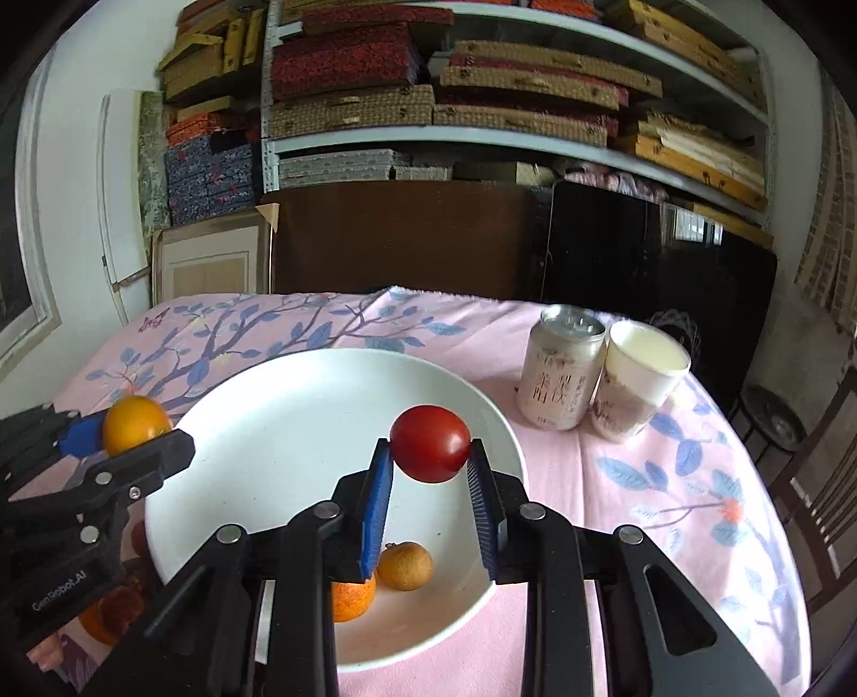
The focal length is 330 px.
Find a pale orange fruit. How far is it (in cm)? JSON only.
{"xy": [349, 599], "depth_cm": 11.6}
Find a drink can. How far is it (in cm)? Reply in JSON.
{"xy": [566, 347], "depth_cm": 22.4}
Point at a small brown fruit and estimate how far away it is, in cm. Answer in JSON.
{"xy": [406, 567], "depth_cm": 14.2}
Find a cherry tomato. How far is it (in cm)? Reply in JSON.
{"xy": [429, 441], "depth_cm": 11.2}
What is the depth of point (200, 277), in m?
0.988
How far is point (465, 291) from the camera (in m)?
1.007
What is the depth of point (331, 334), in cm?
37.0
